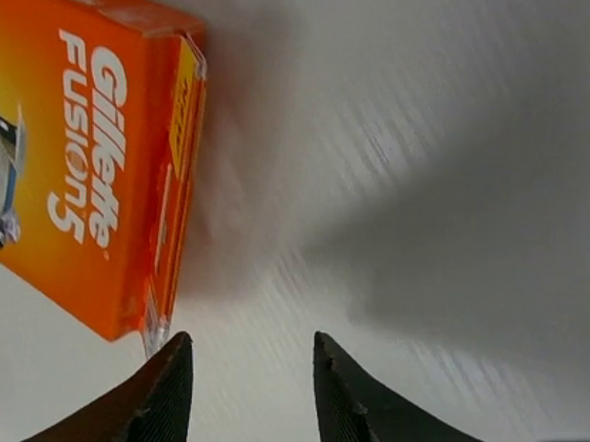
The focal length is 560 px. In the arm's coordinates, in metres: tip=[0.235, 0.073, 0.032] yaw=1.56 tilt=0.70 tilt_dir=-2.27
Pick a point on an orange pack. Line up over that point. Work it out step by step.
Orange pack: at (14, 91)
Where the gripper would land: (294, 309)
Offset right in the image ≈ -0.081 m
Offset up in the image ≈ 0.060 m
Image right, in the arm's axes = (cos(yaw), sin(yaw)) = (cos(1.56), sin(1.56)) = (0.011, 1.000)
Image up, in the arm's axes = (-sin(yaw), cos(yaw)) = (-1.000, 0.011)
Move = offset right × image right + offset up × image up = -0.081 × (0.011, 1.000) + 0.060 × (-1.000, 0.011) = (-0.061, -0.080) m
Goal = tip + move = (0.235, 0.073) + (-0.061, -0.080) = (0.174, -0.007) m
Length of the move = √((-0.061)² + (-0.080)²) = 0.101 m
Lined up to begin with (within 0.02 m)? 0.101 ≥ 0.02, so no
